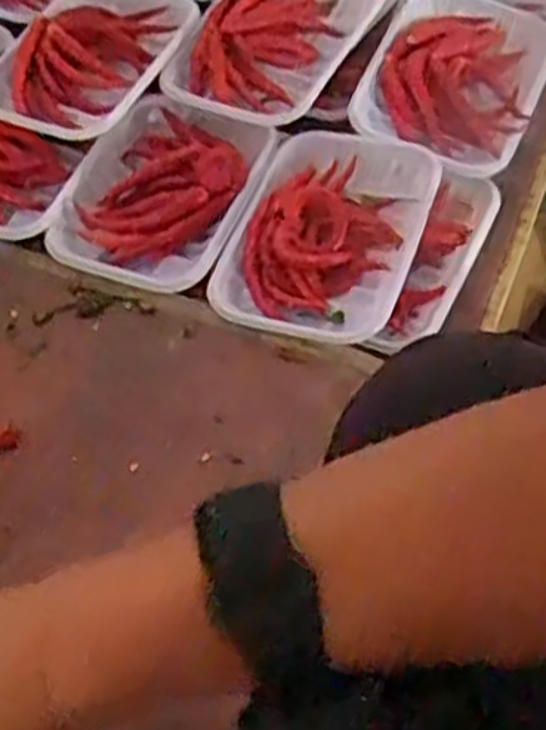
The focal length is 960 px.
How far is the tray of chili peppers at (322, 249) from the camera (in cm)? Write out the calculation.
Endpoints: (360, 135), (286, 335)
Physical size: about 11.2 cm
Size in the image = sqrt((360 - 286)^2 + (335 - 135)^2) = 213 px
Depth = focal length * physical size / size in the image = 960 * 11.2 / 213 = 50.5 cm
